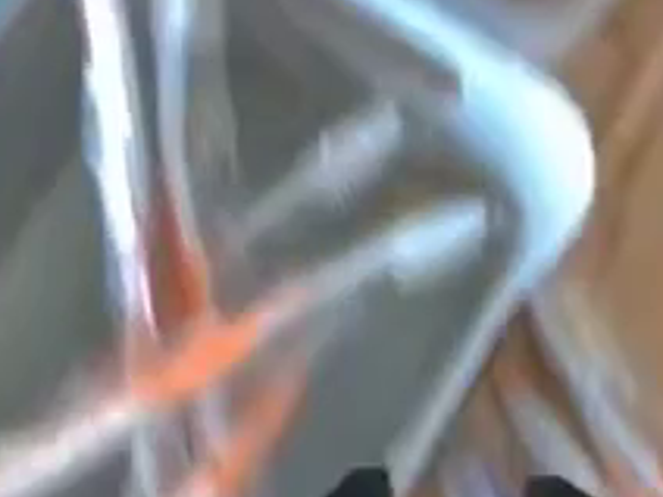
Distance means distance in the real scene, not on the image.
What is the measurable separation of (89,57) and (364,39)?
68 mm

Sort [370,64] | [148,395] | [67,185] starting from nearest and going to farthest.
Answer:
[148,395], [370,64], [67,185]

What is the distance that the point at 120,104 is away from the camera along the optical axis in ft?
0.790

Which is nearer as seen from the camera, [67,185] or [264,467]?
[264,467]

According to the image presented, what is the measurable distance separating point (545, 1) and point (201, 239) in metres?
0.151

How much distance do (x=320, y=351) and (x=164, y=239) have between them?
1.90 inches

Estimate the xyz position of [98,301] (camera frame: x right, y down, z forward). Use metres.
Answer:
(-0.067, 0.016, 0.295)

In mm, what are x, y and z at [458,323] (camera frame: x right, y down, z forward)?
(34, 21, 272)

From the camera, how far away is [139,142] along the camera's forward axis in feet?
0.800

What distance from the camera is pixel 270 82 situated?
0.269 meters

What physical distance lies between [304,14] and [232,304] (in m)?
0.075

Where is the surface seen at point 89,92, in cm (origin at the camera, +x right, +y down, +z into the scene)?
(-5.6, -3.5, 23.9)

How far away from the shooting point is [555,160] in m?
0.245

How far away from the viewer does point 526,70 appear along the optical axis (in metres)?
0.243

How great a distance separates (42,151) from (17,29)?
0.051m

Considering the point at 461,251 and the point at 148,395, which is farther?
the point at 461,251

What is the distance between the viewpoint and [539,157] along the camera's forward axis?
0.250 metres

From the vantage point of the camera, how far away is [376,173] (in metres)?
0.276

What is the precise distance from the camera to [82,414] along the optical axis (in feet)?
0.789

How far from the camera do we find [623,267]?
0.317 m

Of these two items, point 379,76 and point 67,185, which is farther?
point 67,185

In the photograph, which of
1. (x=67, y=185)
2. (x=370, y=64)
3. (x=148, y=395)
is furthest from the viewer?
(x=67, y=185)
